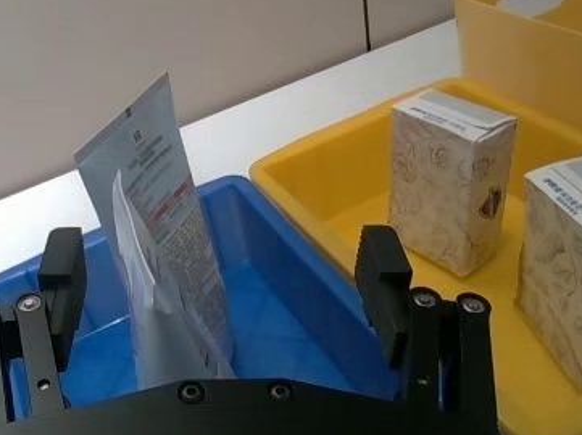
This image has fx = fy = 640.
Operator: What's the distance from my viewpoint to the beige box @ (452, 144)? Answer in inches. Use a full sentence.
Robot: The beige box @ (452, 144) appears at a camera distance of 13.6 in.
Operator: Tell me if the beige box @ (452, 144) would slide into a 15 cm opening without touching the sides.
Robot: Yes
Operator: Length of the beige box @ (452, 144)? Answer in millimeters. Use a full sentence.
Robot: The maximum extent of the beige box @ (452, 144) is roughly 100 mm.
